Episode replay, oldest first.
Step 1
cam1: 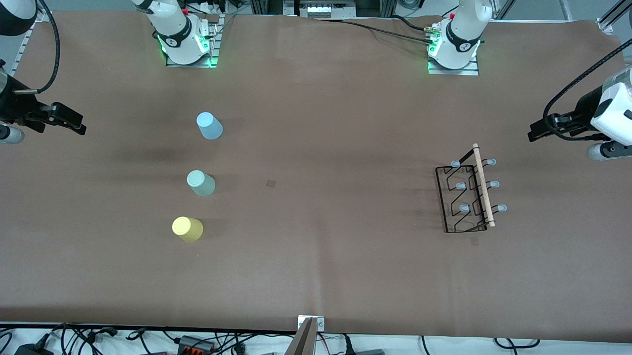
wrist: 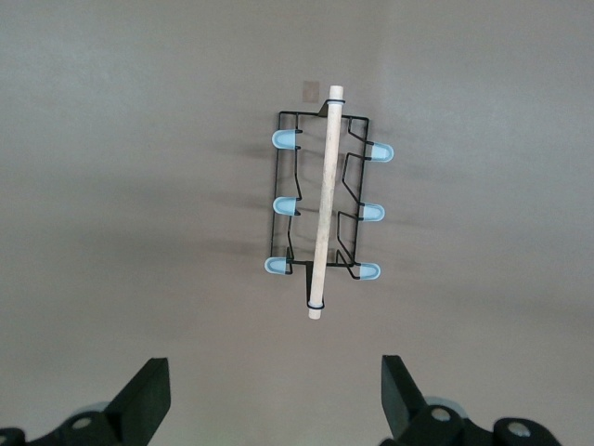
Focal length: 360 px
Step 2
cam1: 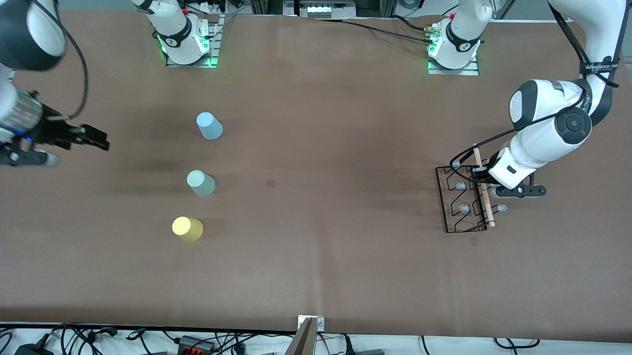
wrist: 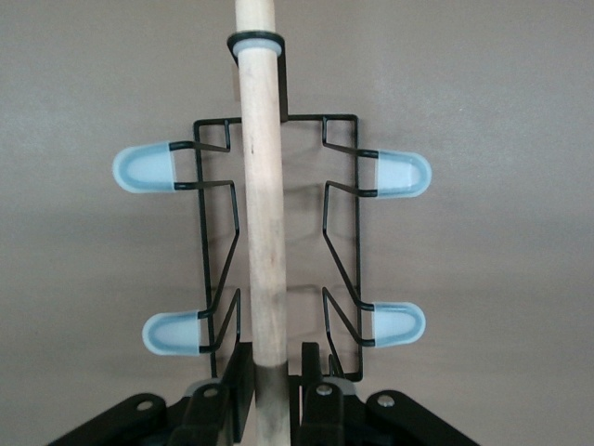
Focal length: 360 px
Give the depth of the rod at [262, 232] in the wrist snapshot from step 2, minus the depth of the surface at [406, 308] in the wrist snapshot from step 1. -18.2 inches.
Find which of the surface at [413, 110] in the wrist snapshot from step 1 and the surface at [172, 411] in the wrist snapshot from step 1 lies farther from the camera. The surface at [172, 411] in the wrist snapshot from step 1.
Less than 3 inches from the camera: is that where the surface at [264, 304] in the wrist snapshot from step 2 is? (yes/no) No.
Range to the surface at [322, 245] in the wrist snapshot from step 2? 12.0 inches.
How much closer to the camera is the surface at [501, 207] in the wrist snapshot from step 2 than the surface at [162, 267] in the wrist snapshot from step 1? 10.6 inches.
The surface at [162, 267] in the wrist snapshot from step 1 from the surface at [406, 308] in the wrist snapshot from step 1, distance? 15.7 inches.
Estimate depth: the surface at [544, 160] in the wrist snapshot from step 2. 11.8 inches.
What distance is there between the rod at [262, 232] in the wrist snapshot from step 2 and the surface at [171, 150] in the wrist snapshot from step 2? 2.2 inches.
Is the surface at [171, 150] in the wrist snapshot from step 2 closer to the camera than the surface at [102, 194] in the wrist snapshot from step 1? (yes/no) Yes.
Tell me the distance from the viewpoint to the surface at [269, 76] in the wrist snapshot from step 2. 4.8 inches.
